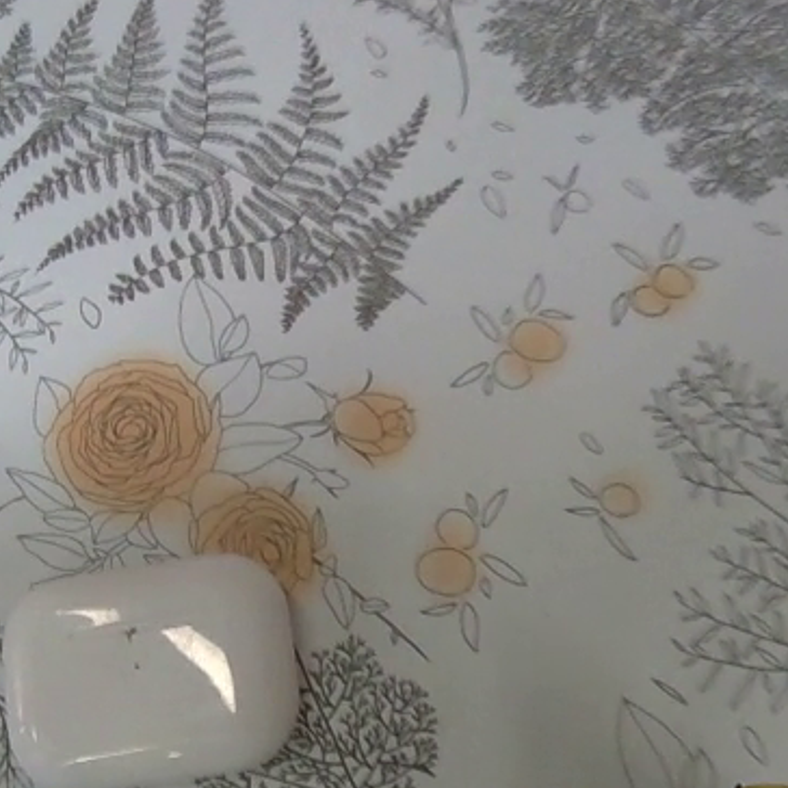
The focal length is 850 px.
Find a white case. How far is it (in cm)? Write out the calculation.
Position in the image: (150, 670)
Endpoints: (4, 694), (294, 656)
Size in the image = sqrt((294 - 4)^2 + (694 - 656)^2) = 292 px
Real size: about 6.0 cm
Depth = focal length * real size / size in the image = 850 * 6.0 / 292 = 17.5 cm
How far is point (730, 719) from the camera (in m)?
0.174
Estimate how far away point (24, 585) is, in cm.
19.4
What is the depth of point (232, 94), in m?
0.233
